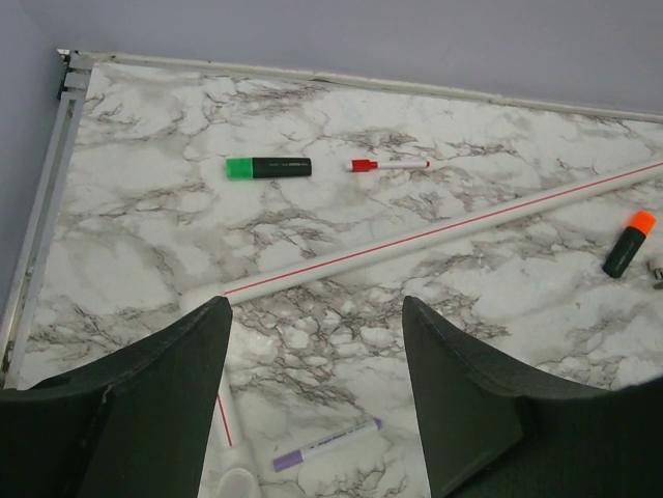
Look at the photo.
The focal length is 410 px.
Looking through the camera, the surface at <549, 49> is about 51.0cm away.
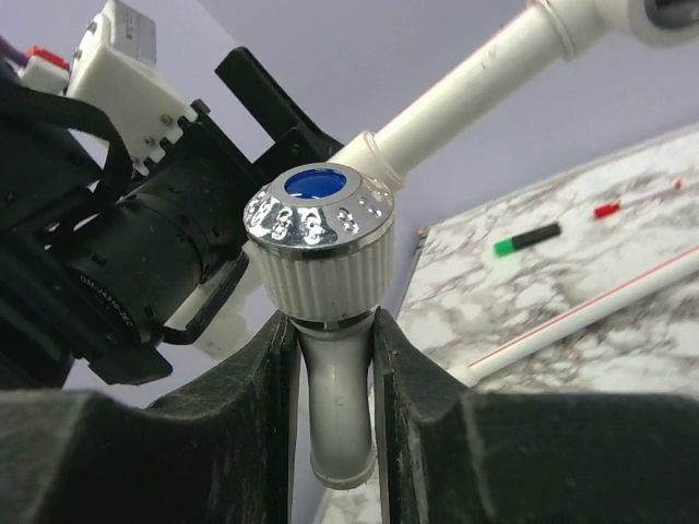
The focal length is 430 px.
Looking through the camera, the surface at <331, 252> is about 9.1cm away.
